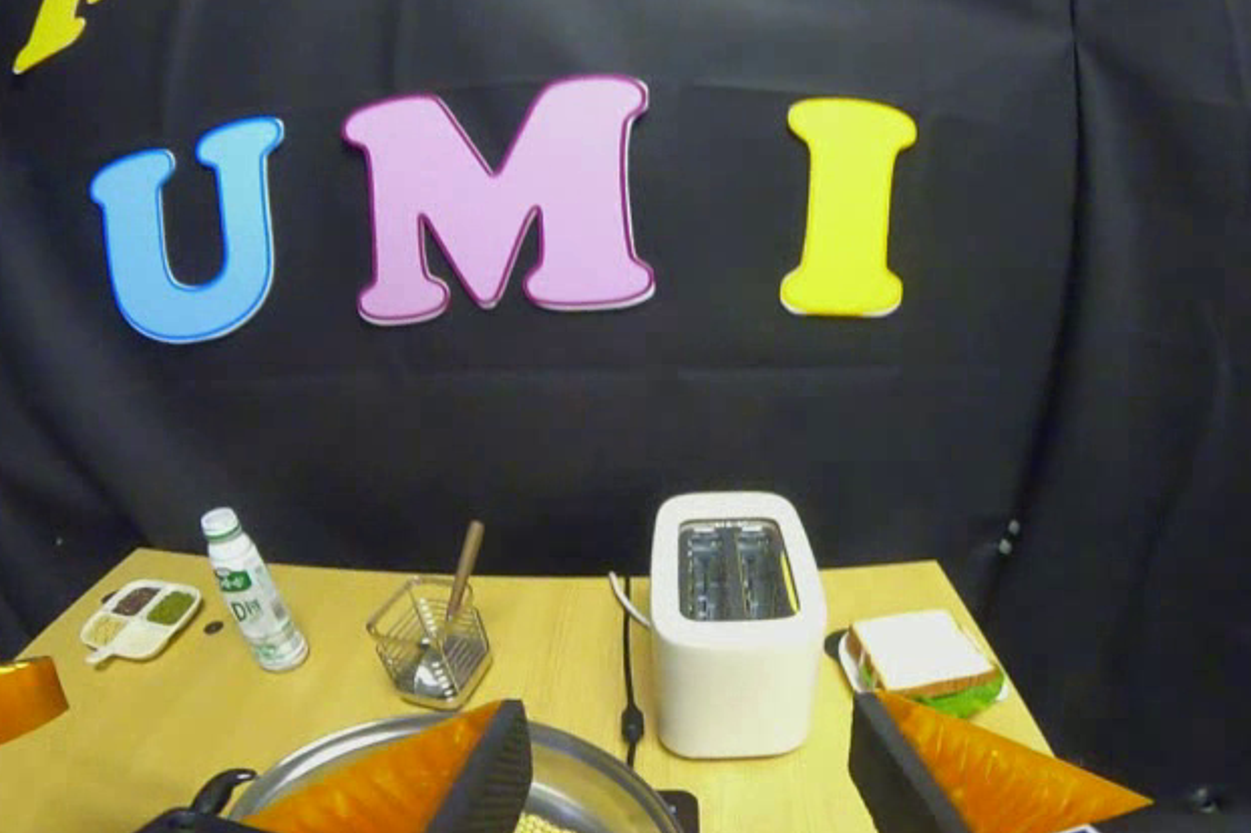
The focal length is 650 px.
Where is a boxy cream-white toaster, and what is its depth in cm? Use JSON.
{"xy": [735, 576], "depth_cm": 48.5}
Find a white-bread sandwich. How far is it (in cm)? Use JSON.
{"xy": [914, 650], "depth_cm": 51.6}
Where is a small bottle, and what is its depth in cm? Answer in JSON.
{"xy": [270, 630], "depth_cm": 54.3}
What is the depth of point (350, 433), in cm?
81.6
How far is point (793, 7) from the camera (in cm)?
67.0
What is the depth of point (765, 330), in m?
0.816
